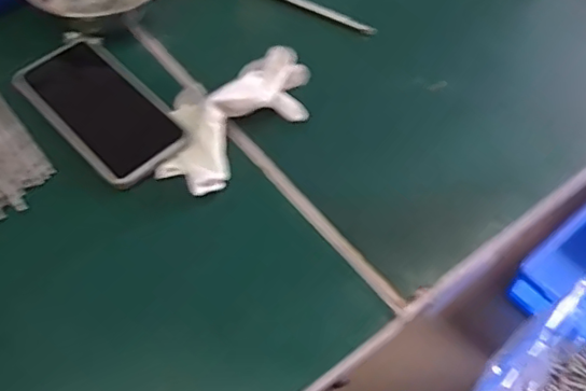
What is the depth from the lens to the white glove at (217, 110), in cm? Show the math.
Edges: (154, 176), (298, 57)
Actual size across the view ~ 15.5 cm
Size in the image = sqrt((298 - 154)**2 + (176 - 57)**2) = 187 px
Focal length ~ 610 px
Depth = focal length * actual size / size in the image = 610 * 15.5 / 187 = 50.6 cm
